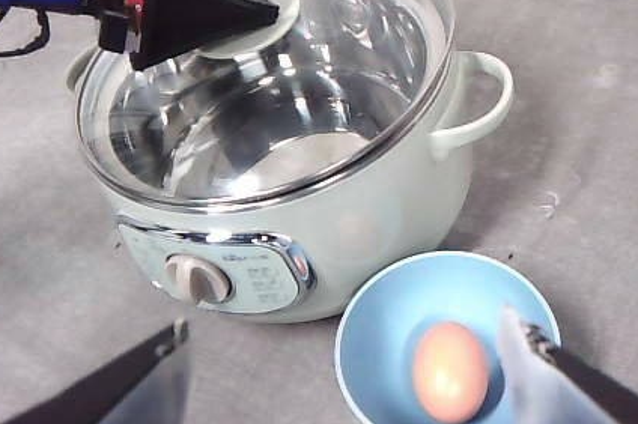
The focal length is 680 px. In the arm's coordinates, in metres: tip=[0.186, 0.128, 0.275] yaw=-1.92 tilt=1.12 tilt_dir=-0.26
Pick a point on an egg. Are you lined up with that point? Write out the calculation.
Egg: pixel (452, 372)
Where the gripper would land if it went straight down: below the image
Error right in the image ≈ 0.020 m
Error up in the image ≈ 0.111 m
Image right, in the arm's axes = (cos(yaw), sin(yaw)) = (cos(-1.92), sin(-1.92)) = (-0.342, -0.940)
Image up, in the arm's axes = (-sin(yaw), cos(yaw)) = (0.940, -0.342)
Move = error right · image right + error up · image up = 0.020 · (-0.342, -0.940) + 0.111 · (0.940, -0.342) = (0.098, -0.057) m
Goal = tip + move = (0.186, 0.128) + (0.098, -0.057) = (0.284, 0.071) m
Distance to move = √(0.098² + (-0.057)²) = 0.113 m
Lined up (within 0.02 m)? 0.113 ≥ 0.02, so no
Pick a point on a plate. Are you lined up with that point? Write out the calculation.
Plate: pixel (378, 322)
Where the gripper would land if it went straight down: below the image
Error right in the image ≈ -0.020 m
Error up in the image ≈ 0.147 m
Image right, in the arm's axes = (cos(yaw), sin(yaw)) = (cos(-1.92), sin(-1.92)) = (-0.342, -0.940)
Image up, in the arm's axes = (-sin(yaw), cos(yaw)) = (0.940, -0.342)
Move = error right · image right + error up · image up = -0.020 · (-0.342, -0.940) + 0.147 · (0.940, -0.342) = (0.145, -0.031) m
Goal = tip + move = (0.186, 0.128) + (0.145, -0.031) = (0.331, 0.097) m
Distance to move = √(0.145² + (-0.031)²) = 0.148 m
Lined up (within 0.02 m)? 0.148 ≥ 0.02, so no
